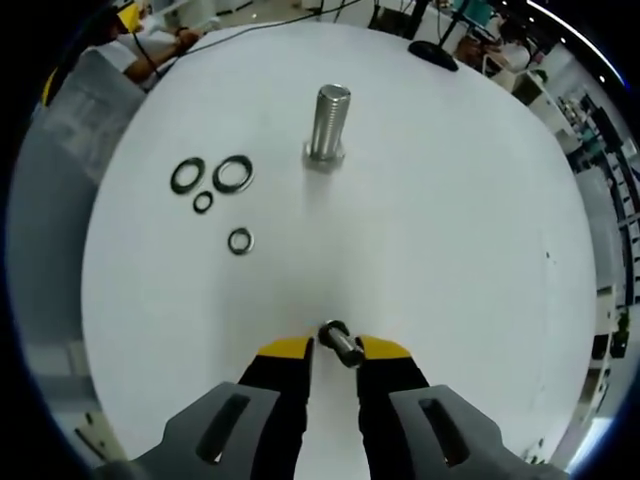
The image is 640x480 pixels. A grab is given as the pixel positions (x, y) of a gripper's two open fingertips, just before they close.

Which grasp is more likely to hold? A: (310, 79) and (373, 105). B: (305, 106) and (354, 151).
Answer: B

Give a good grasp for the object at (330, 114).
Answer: [[309, 141], [348, 118]]

